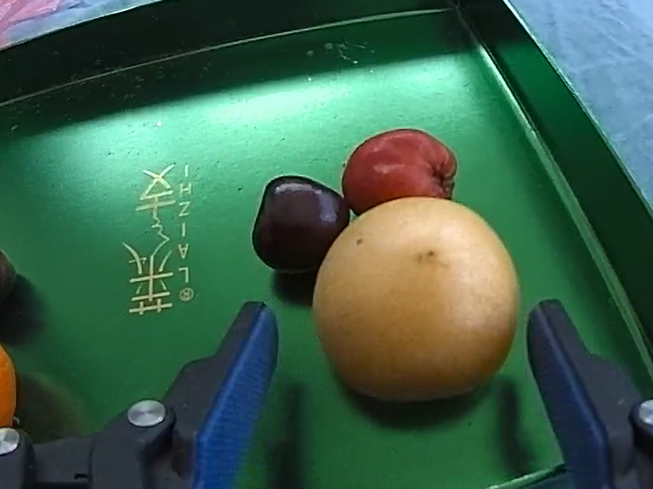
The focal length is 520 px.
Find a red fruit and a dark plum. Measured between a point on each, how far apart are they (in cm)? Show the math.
Red fruit: pixel (402, 171), depth ≈ 14.9 cm
Dark plum: pixel (298, 222), depth ≈ 14.6 cm
Gap across the image ≈ 3.3 cm
Depth gap = 14.9 - 14.6 = 0.3 cm
Distance = sqrt(gap across the image^2 + depth gap^2) = sqrt(3.3^2 + 0.3^2) = 3.3 cm
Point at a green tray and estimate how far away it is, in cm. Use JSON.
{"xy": [638, 200], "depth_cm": 13.8}
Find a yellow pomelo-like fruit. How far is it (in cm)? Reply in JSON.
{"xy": [417, 298], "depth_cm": 11.1}
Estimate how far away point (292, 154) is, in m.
0.193
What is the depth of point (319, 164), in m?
0.189
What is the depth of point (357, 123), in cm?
20.3
